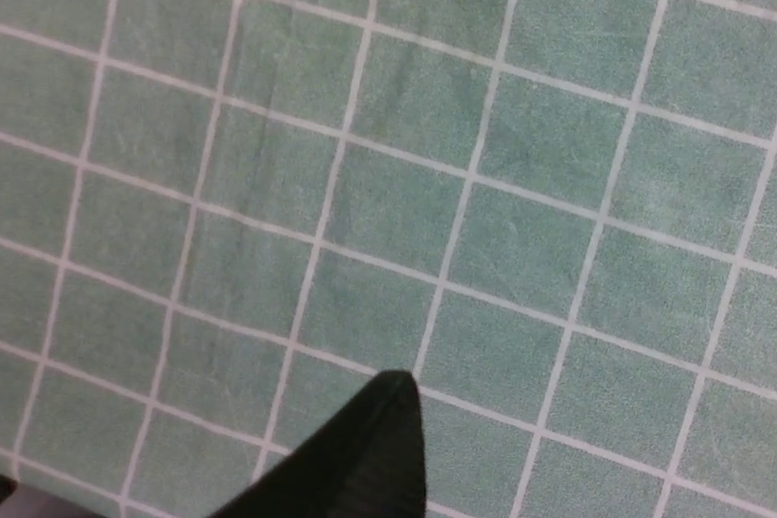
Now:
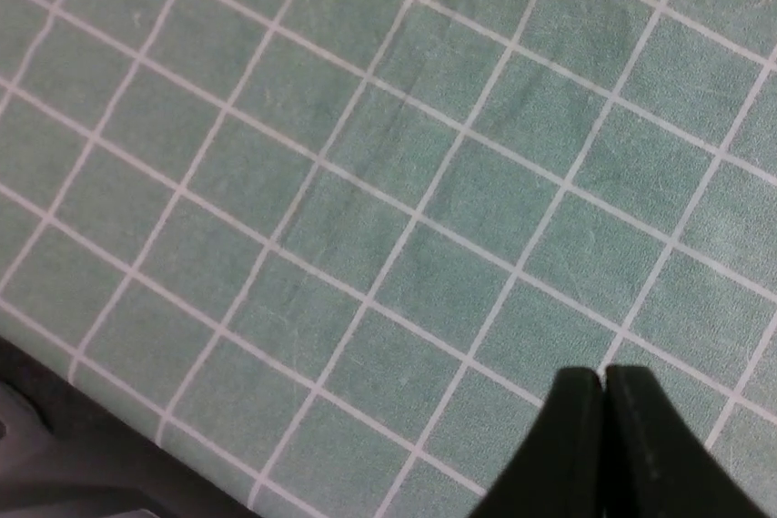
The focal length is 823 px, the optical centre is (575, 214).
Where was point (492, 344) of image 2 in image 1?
[435, 365]
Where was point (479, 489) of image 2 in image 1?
[461, 515]
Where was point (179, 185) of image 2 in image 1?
[60, 258]
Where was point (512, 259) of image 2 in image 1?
[434, 270]
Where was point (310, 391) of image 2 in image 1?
[260, 448]
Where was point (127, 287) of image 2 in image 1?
[43, 376]
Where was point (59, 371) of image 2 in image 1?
[7, 474]
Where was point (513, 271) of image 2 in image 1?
[438, 283]
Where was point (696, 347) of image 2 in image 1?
[650, 327]
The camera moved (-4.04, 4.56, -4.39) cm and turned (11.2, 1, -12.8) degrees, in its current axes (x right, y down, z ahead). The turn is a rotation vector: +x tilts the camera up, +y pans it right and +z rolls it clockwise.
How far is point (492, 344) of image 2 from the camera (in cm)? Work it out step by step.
In image 1: (435, 365)
Lens distortion: small
Corrected for the turn = (435, 365) rotated by (-11.2, -1, 12.8) degrees = (362, 500)
Parallax in y = 500 - 344 = 156 px
Pixels from centre = 500 - 214 = 286 px
Depth = (focal length * move down - pixels from centre * move ahead) / parallax = (823 * 4.56 - 286 * (-4.39)) / 156 = (3752.88 - (-1255.54)) / 156 = 5008.42 / 156 = 32.1 cm
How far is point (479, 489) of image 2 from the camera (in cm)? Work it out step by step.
In image 1: (461, 515)
Lens distortion: small
Corrected for the turn = (461, 515) rotated by (-11.2, -1, 12.8) degrees = (346, 675)
Parallax in y = 675 - 489 = 186 px
Pixels from centre = 675 - 214 = 461 px
Depth = (focal length * move down - pixels from centre * move ahead) / parallax = (823 * 4.56 - 461 * (-4.39)) / 186 = (3752.88 - (-2023.79)) / 186 = 5776.67 / 186 = 31.1 cm
